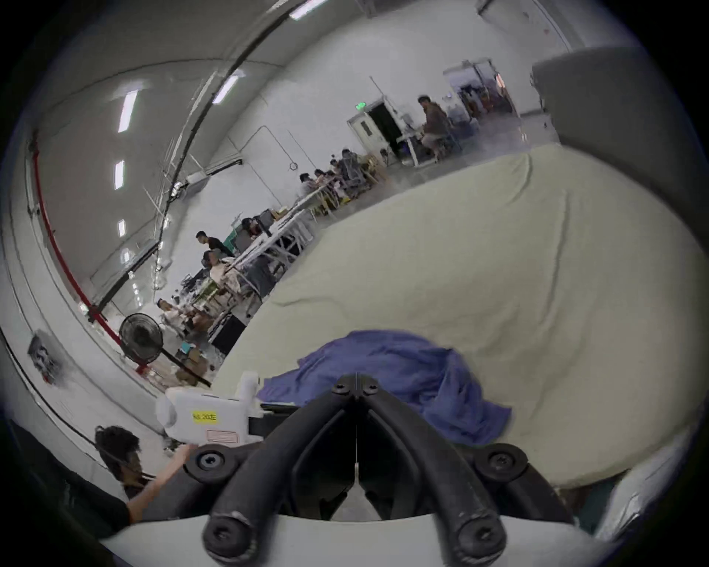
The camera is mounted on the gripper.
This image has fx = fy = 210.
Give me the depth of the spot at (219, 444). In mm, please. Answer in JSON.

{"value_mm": 160}

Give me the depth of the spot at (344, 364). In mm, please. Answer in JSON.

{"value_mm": 497}

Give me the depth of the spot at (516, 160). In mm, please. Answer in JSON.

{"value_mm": 779}

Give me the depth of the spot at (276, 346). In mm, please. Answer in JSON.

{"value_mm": 767}

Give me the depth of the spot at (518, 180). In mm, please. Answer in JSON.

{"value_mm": 633}

